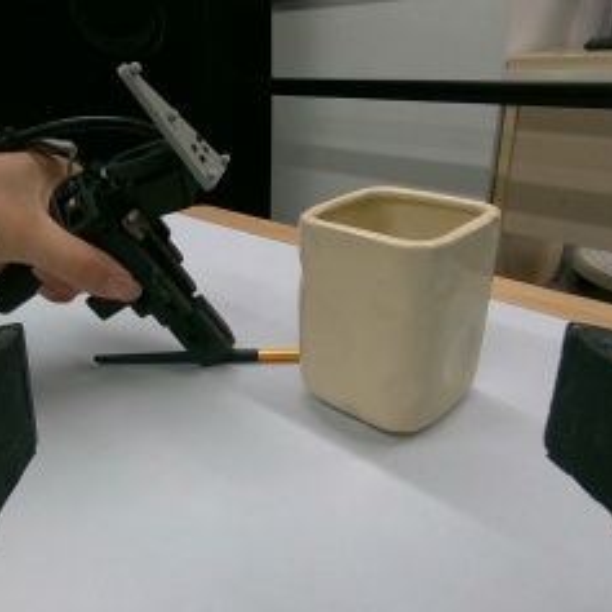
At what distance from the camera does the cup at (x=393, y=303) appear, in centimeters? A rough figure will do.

It's 25 cm away.

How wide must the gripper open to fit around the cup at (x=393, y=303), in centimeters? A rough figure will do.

Maybe 9 cm.

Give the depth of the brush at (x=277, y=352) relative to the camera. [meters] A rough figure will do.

Looks like 0.36 m.

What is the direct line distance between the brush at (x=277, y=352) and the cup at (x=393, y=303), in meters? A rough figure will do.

About 0.12 m, straight-line.

